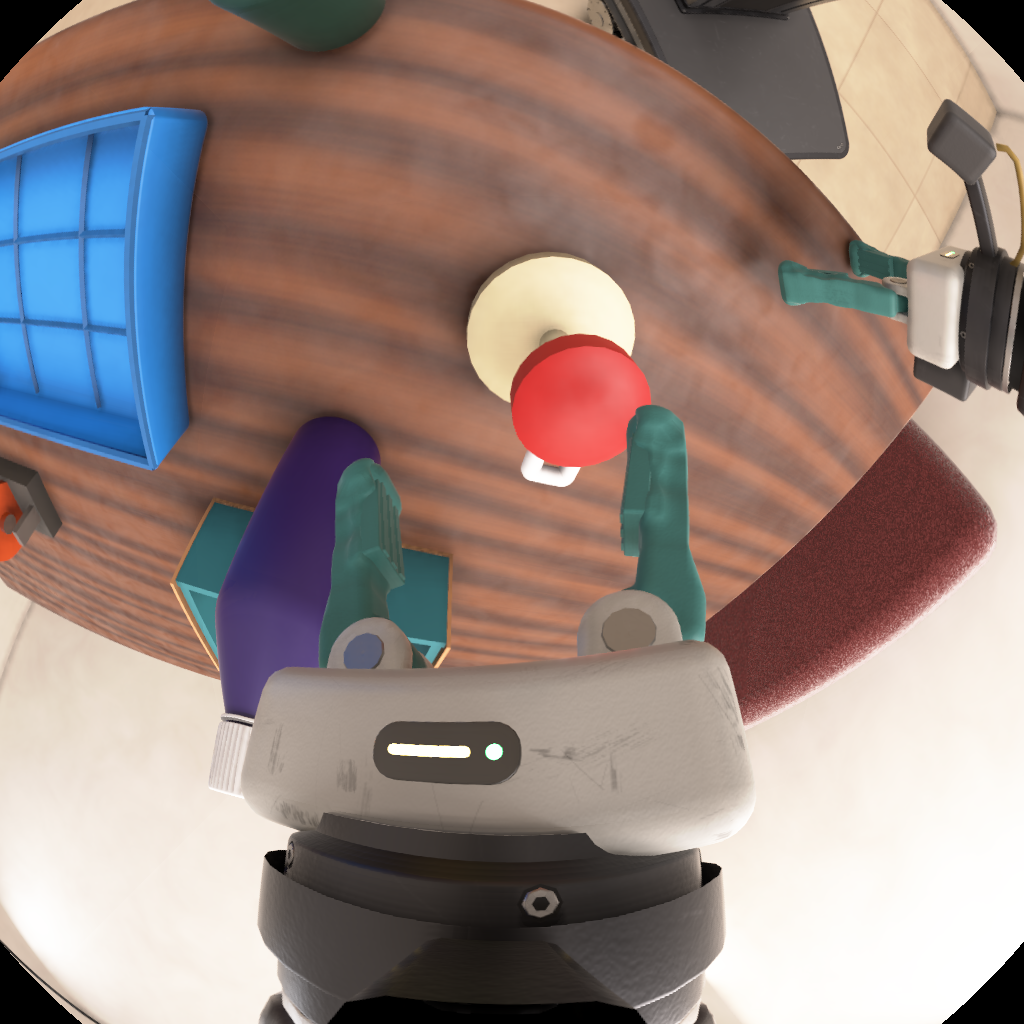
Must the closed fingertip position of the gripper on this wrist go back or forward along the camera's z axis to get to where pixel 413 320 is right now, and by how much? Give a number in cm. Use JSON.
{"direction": "forward", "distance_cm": 8.0}

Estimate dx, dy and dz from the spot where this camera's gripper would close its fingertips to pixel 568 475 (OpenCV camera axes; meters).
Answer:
(0.026, 0.001, 0.044)

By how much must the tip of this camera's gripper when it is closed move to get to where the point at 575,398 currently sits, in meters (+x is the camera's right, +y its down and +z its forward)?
(0.024, -0.022, 0.010)

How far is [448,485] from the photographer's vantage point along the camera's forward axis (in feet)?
0.954

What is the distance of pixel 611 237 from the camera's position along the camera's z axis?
6.81 inches

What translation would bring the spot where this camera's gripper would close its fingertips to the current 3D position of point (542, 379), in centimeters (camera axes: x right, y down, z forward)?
(1.2, -2.7, 0.7)

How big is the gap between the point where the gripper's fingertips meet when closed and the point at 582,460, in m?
0.042

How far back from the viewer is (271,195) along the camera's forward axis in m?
0.136

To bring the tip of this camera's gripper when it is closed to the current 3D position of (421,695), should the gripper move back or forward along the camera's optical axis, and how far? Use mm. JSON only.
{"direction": "back", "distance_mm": 74}

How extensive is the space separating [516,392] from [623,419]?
0.130 feet

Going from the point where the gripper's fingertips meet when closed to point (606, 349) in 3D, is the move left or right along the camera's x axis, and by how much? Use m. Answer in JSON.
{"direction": "right", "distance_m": 0.033}

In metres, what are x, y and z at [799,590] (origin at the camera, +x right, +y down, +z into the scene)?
(0.783, 0.214, 0.890)

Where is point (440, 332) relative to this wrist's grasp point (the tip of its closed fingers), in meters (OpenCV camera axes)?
(-0.038, -0.084, 0.087)

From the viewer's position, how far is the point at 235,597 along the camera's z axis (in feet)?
0.462

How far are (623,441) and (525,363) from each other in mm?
47

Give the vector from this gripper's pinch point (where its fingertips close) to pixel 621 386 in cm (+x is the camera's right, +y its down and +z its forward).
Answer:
(3.9, -2.6, 0.7)

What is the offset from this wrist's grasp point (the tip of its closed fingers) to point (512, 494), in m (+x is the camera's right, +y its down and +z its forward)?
(0.002, 0.003, 0.180)

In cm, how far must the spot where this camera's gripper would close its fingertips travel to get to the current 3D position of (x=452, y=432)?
14.6

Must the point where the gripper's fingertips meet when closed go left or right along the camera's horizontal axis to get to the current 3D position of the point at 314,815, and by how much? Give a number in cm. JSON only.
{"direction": "left", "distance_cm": 2.4}

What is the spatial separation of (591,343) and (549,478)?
60mm
